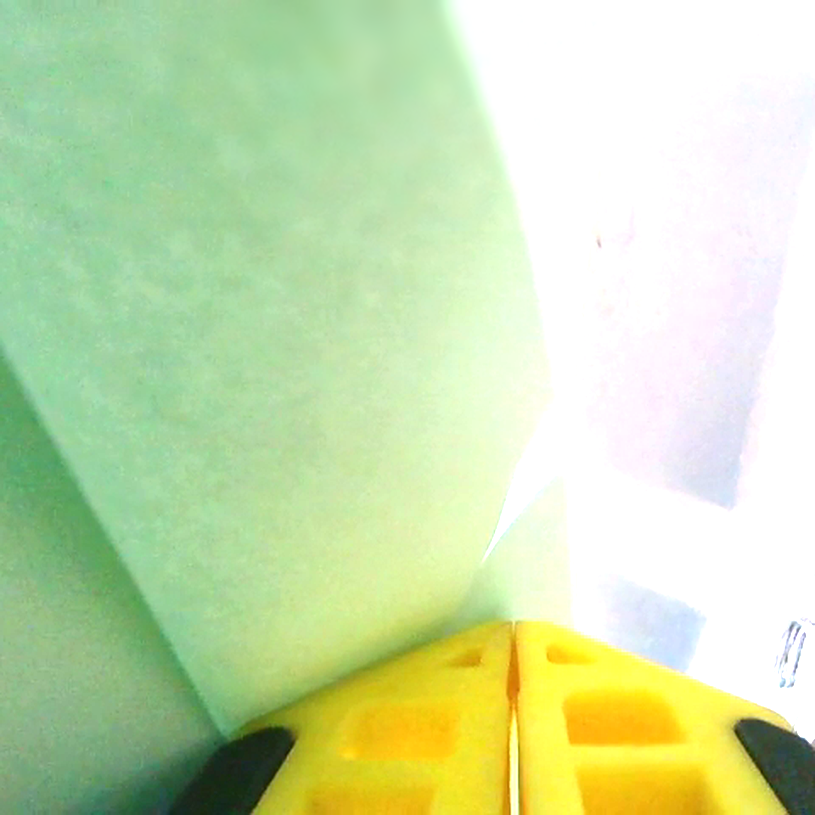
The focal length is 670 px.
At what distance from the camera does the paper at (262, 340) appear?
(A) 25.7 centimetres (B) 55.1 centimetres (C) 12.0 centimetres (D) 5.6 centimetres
D
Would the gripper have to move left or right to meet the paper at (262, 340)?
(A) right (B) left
B
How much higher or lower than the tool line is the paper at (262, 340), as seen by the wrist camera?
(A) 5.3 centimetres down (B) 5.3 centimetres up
B
